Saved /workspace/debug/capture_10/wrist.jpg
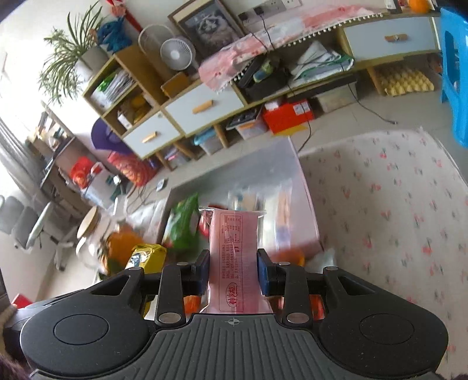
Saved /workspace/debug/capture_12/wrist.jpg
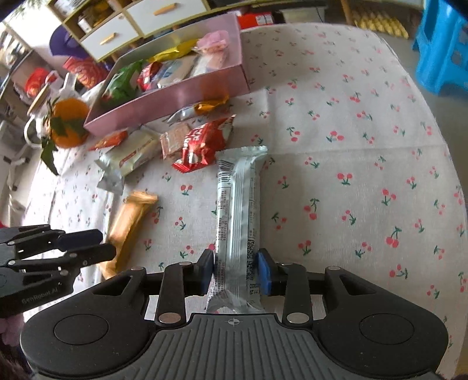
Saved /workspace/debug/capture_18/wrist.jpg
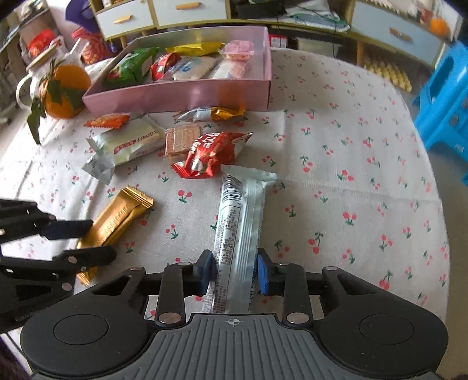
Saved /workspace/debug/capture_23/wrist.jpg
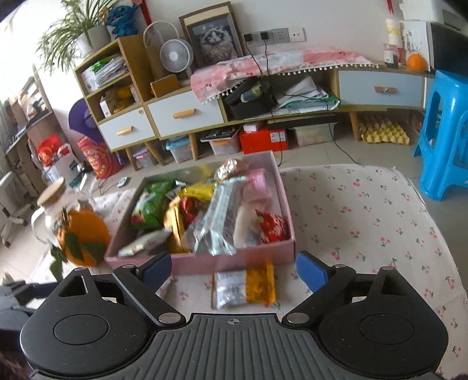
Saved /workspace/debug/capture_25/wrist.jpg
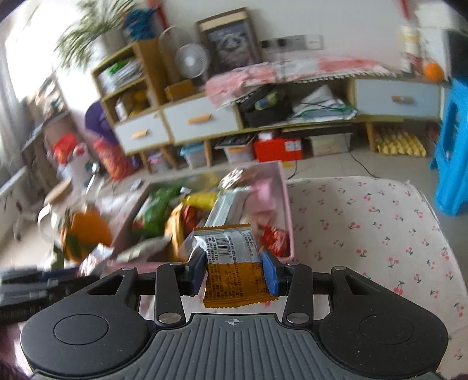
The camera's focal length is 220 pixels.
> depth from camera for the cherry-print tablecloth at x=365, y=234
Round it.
0.24 meters
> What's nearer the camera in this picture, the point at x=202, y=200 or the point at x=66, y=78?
The point at x=202, y=200
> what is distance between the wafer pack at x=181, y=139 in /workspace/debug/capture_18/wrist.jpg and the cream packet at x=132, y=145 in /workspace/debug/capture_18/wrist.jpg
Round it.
0.05 meters
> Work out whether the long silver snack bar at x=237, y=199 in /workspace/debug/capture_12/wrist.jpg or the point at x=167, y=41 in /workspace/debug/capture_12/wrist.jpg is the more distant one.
The point at x=167, y=41 in /workspace/debug/capture_12/wrist.jpg
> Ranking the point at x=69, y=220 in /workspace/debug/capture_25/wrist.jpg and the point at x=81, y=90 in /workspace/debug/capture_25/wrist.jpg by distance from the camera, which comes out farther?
The point at x=81, y=90 in /workspace/debug/capture_25/wrist.jpg
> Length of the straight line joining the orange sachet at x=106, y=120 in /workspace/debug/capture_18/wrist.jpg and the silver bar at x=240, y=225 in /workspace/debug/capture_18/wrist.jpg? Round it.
0.19 meters
